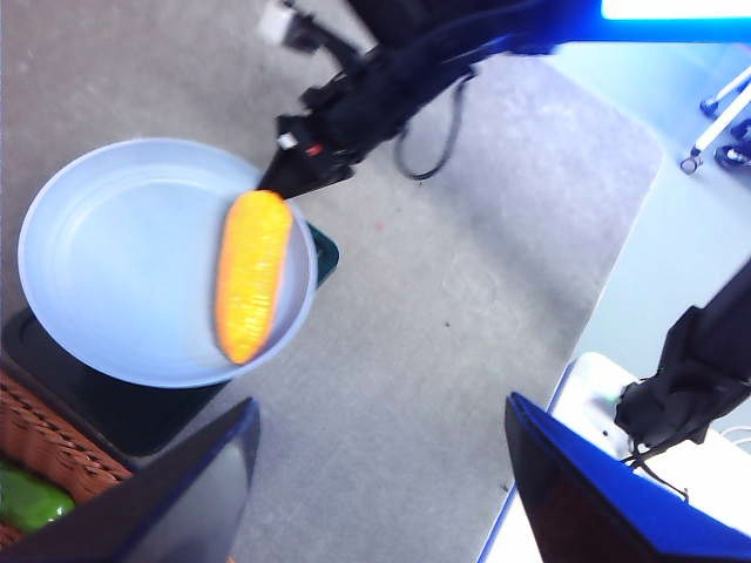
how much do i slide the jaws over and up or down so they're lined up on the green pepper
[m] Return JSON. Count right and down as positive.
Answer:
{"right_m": -0.228, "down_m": 0.184}
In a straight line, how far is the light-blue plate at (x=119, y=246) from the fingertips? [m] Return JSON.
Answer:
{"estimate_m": 0.369}
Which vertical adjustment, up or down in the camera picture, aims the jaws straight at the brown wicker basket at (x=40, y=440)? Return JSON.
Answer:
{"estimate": "down"}
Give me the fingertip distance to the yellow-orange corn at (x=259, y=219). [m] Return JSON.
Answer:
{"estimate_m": 0.315}
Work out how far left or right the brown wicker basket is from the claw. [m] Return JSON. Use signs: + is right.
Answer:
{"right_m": -0.231}
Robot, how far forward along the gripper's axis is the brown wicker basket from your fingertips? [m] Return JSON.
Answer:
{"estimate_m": 0.193}
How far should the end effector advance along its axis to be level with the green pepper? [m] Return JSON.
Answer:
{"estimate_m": 0.167}
